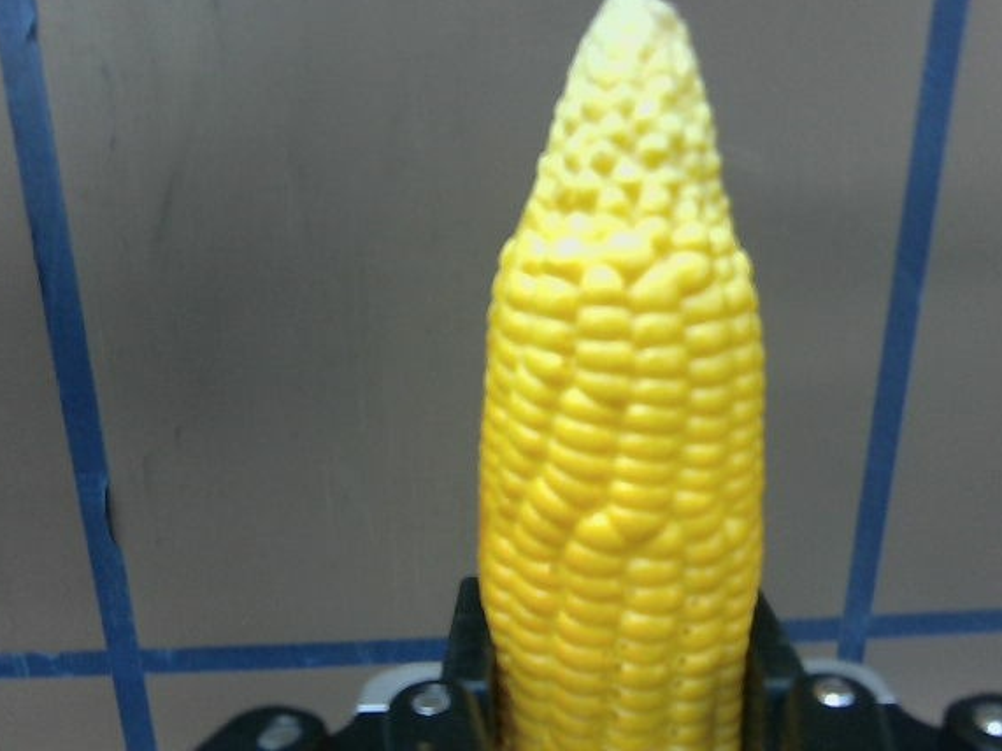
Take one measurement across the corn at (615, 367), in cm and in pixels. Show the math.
Real size ≈ 3.7 cm
Endpoints: (488, 366), (761, 370)
Size in the image = √((761 − 488)² + (370 − 366)²) = 273 px
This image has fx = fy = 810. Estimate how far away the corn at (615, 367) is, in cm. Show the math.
Depth = focal length × real size / size in the image = 810 × 3.7 / 273 = 11.0 cm
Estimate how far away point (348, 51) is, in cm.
20.7
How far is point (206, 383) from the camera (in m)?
0.231
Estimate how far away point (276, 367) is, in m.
0.231
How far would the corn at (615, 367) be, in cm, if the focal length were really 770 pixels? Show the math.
Depth = focal length × real size / size in the image = 770 × 3.7 / 273 = 10.4 cm
